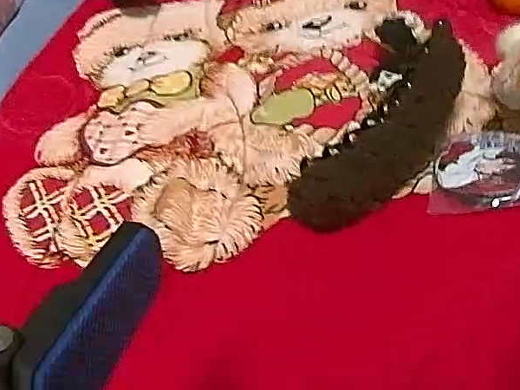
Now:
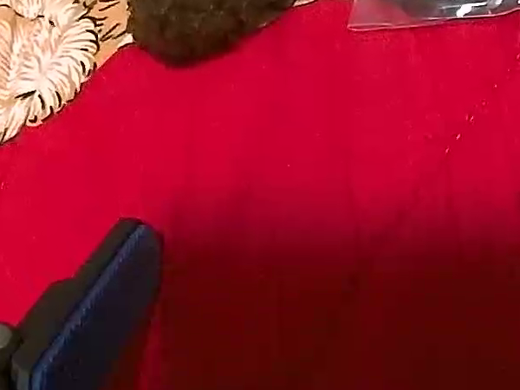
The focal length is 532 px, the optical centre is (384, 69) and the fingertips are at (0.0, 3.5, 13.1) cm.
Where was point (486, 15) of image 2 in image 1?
[510, 205]
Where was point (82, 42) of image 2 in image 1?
[250, 211]
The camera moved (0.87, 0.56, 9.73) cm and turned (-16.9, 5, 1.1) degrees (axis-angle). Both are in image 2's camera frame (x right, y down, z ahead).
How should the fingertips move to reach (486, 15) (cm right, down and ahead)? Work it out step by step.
In image 1: (510, 205)
Lens distortion: too large to triangulate
Estimated depth ≈ 13.9 cm
Right of the camera = (x - centre x) × depth / focal length = (486 - 384) × 13.9 / 532 = 2.7 cm
Down from the camera = (y - centre y) × depth / focal length = (15 - 69) × 13.9 / 532 = -1.4 cm
From the fingertips = (right, down, depth) - fingertips = (2.7, -1.4, 13.9) - (0.0, 3.5, 13.1) = (2.7, -4.9, 0.8) cm
Between the fingers? no
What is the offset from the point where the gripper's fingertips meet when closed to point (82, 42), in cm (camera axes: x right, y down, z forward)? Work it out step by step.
In image 1: (250, 211)
Lens distortion: too large to triangulate
Estimated depth ≈ 14.1 cm
Right of the camera ≈ -9.0 cm
Down from the camera ≈ -0.8 cm
From the fingertips = (right, down, depth) - fingertips = (-9.0, -0.8, 14.1) - (0.0, 3.5, 13.1) = (-9.0, -4.3, 1.0) cm
Between the fingers? no
